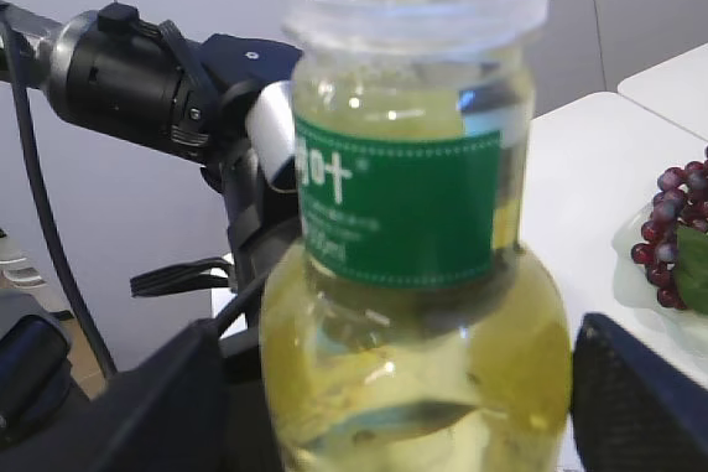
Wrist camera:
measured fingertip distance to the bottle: 2 cm
